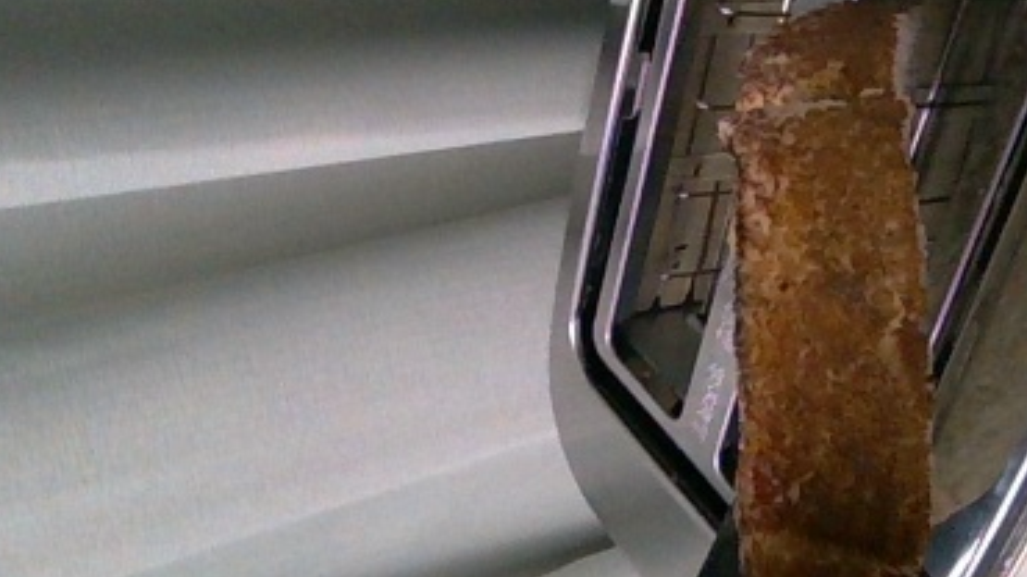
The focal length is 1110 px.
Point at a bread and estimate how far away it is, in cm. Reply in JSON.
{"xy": [831, 298], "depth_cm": 8.2}
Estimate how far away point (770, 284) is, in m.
0.083
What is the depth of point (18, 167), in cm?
27.1
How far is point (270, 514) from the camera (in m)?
0.361
